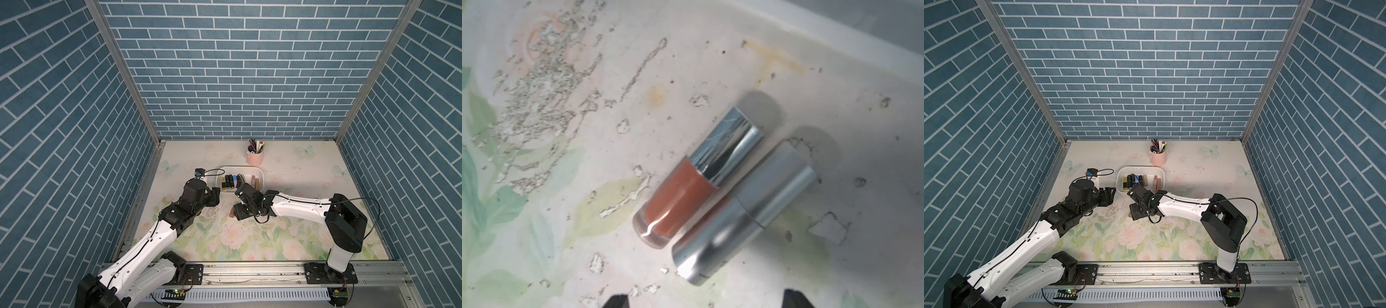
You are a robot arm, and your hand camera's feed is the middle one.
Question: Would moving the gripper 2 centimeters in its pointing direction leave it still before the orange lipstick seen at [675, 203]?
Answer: Yes

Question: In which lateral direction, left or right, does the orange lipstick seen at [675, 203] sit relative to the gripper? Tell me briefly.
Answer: Left, no doubt.

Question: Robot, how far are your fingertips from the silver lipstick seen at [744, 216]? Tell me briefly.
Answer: 4 centimeters from the fingertips.

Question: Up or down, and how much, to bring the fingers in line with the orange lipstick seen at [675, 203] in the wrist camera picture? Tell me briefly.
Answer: Just 1 centimeter up.

